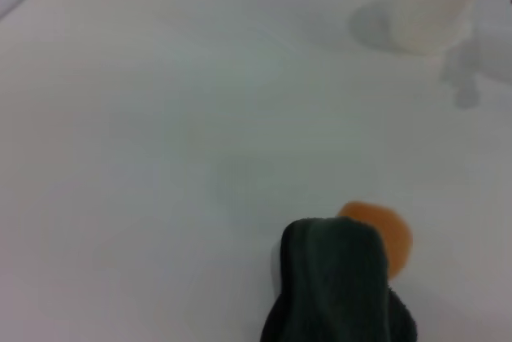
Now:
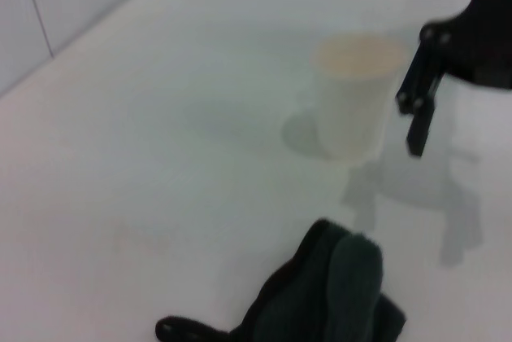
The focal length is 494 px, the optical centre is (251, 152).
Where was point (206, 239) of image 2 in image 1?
[276, 137]
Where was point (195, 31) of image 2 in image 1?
out of view
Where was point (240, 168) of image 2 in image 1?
[303, 66]
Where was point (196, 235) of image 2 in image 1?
[265, 133]
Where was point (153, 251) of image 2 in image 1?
[223, 147]
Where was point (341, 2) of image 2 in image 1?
out of view
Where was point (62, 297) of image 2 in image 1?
[138, 190]
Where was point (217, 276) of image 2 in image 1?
[291, 173]
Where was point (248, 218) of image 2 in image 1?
[317, 117]
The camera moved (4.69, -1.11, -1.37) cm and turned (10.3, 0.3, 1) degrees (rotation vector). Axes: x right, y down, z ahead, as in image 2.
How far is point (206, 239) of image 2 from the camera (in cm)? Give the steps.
In image 1: (276, 137)
Lens distortion: small
With the camera's turn undone = (276, 137) rotated by (-10.3, -0.3, -1) degrees = (274, 226)
Shift in x = 274 - 206 = 68 px
Pixels from centre = 274 - 251 = 23 px
Depth = (focal length * move right - pixels from centre * move ahead) / shift = (494 * 4.69 - 23 * (-1.37)) / 68 = (2316.86 - (-31.51)) / 68 = 2348.37 / 68 = 34.5 cm
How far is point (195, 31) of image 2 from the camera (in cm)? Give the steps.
In image 1: out of view, so can't triangulate
Estimated depth ≈ 59.2 cm
